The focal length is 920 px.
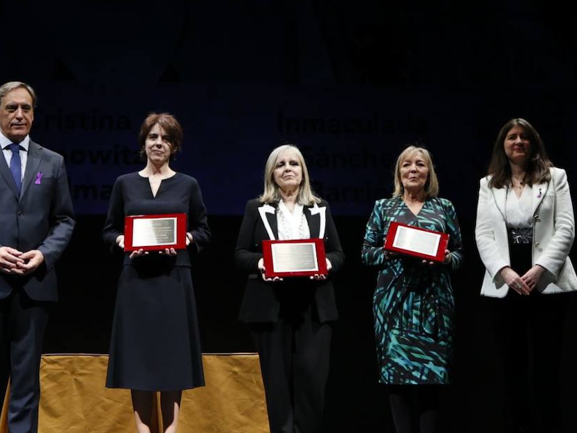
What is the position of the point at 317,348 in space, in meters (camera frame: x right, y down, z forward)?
(0.13, 0.58, 4.03)

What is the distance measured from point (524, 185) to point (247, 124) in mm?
2085

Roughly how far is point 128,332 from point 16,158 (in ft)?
2.88

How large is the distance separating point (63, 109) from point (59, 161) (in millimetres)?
1642

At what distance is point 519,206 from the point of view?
4025mm

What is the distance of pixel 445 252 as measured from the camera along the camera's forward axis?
13.4ft

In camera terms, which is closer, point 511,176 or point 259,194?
point 511,176

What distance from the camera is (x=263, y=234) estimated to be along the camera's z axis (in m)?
4.16

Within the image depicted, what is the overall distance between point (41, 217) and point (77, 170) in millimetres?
1698

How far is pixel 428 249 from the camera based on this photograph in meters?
4.02

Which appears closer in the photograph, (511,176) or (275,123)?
(511,176)

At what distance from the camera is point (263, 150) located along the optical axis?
18.5 ft

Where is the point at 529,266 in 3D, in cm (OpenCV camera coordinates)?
(103, 21, 396)

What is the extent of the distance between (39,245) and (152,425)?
1746mm

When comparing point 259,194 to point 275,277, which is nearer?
point 275,277

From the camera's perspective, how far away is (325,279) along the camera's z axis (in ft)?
13.3

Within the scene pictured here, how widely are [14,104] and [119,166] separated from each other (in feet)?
5.57

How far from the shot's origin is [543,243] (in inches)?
157

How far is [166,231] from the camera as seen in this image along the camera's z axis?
3.95 meters

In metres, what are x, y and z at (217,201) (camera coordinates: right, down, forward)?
(-0.44, -0.09, 5.63)

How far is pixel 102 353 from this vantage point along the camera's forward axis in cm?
577
